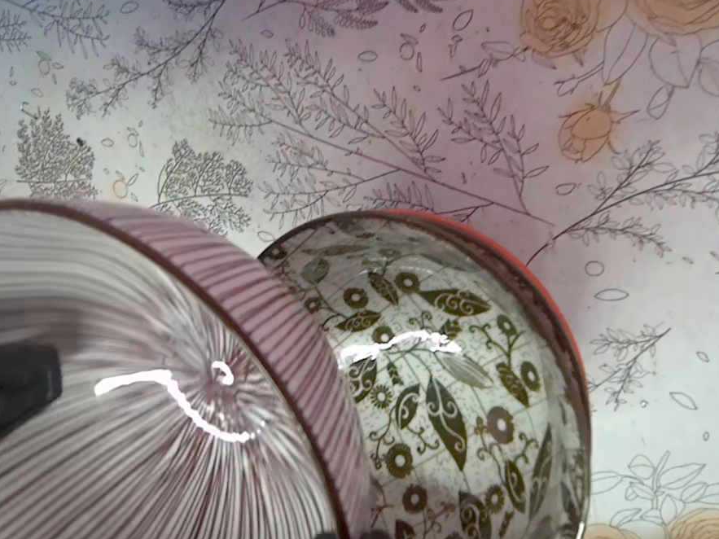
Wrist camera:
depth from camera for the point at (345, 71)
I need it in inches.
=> 8.9
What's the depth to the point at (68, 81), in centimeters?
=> 28.1
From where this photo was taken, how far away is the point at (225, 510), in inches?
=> 6.0
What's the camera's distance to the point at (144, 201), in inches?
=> 11.0
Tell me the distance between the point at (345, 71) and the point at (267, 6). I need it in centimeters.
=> 4.4
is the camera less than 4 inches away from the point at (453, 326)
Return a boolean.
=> False
